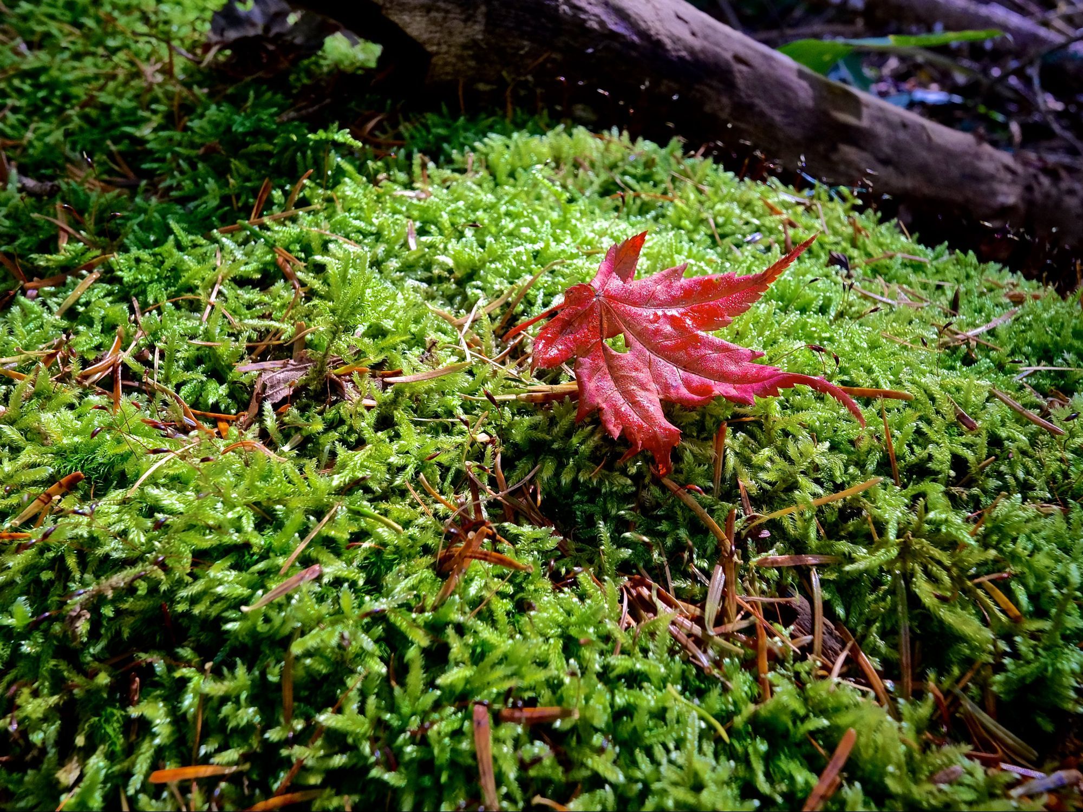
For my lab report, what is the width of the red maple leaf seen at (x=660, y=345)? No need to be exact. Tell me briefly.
Probably around 6 cm.
